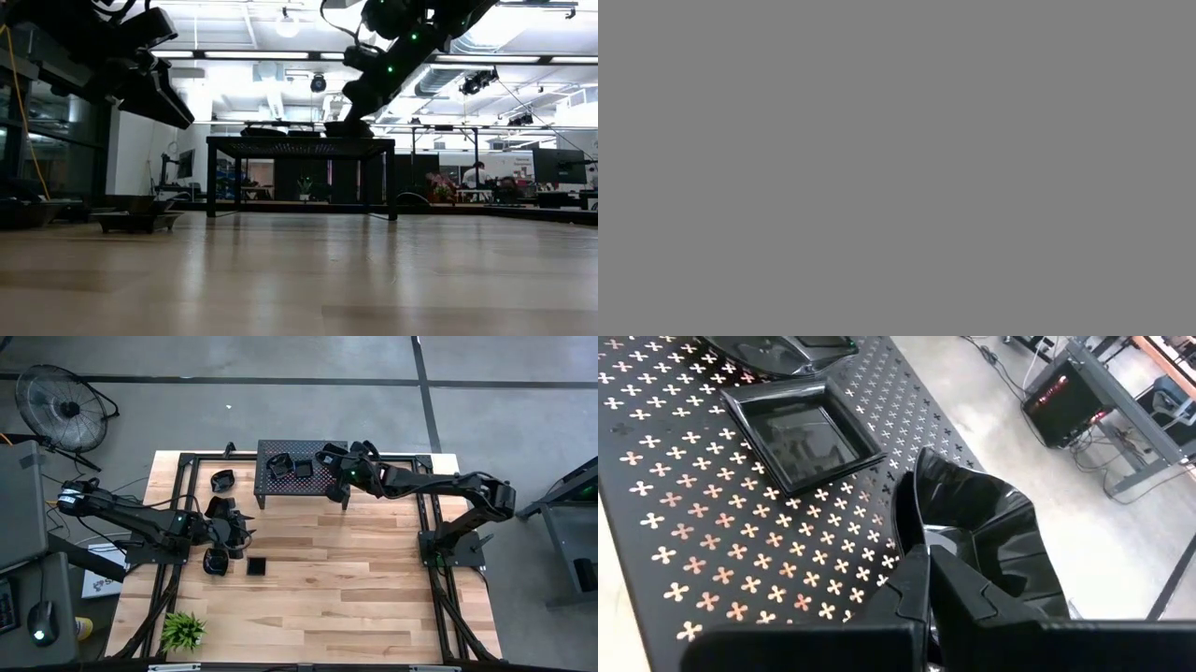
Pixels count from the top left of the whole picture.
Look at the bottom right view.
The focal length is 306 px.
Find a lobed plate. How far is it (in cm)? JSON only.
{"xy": [990, 546], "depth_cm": 17.8}
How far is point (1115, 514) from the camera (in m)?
2.268
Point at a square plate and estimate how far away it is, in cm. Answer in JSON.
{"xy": [799, 439], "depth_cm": 16.6}
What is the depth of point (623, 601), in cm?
20.8
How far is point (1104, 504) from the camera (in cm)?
226.6
